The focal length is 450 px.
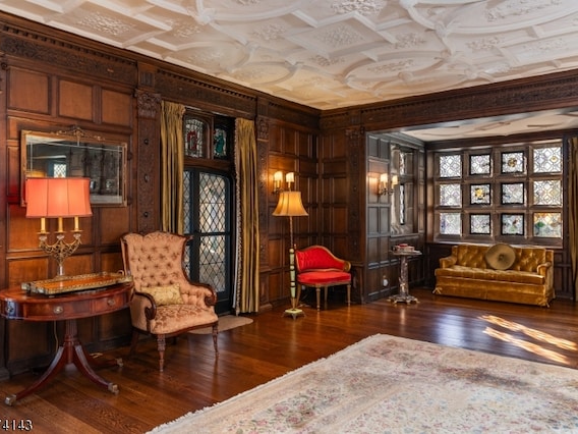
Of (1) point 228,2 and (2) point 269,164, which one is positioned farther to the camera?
(2) point 269,164

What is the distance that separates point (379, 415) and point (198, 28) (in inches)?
142

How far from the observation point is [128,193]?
484 centimetres

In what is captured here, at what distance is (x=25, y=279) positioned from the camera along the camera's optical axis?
4093 mm

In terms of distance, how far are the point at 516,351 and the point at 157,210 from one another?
13.5 feet

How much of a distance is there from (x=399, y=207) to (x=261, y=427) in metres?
6.20

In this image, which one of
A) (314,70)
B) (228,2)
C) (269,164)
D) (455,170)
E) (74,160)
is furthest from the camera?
(455,170)

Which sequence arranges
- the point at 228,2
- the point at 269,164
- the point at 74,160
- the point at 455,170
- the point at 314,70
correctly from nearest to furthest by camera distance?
the point at 228,2 → the point at 74,160 → the point at 314,70 → the point at 269,164 → the point at 455,170

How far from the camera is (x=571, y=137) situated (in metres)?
7.57

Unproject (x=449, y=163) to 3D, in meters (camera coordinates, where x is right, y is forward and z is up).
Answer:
(3.26, 9.08, 1.09)

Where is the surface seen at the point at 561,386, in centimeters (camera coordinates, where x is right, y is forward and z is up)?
(220, 358, -137)

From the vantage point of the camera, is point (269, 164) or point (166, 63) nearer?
point (166, 63)

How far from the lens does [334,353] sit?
14.9ft

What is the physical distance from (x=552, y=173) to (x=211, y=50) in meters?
6.40

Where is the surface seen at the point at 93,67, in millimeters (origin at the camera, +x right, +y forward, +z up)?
(-1954, 4551, 1489)

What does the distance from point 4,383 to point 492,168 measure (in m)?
8.16

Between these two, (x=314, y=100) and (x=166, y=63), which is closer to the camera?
(x=166, y=63)

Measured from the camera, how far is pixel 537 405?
3.24m

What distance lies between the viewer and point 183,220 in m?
5.45

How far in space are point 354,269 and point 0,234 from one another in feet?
15.9

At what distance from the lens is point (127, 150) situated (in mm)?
4842

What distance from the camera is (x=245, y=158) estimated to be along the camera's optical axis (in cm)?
624

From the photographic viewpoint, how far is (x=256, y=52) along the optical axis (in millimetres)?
4816
